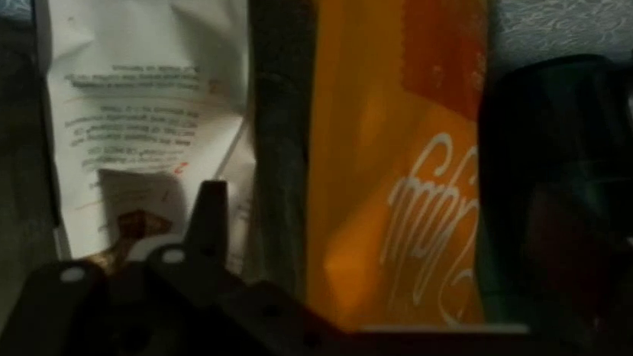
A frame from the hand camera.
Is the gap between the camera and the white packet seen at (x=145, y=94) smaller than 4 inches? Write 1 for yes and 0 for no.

0

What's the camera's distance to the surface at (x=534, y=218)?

16.5 centimeters

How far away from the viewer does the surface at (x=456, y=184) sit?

18.4 centimeters

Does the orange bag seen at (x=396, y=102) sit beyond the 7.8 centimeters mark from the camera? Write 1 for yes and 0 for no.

1

